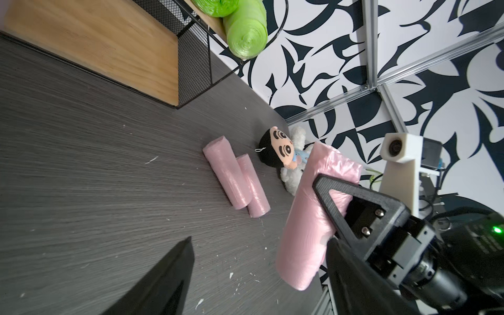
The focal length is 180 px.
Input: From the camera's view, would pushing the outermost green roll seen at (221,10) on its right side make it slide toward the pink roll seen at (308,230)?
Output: no
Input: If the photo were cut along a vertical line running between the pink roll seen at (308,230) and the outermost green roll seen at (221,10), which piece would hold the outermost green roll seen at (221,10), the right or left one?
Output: left
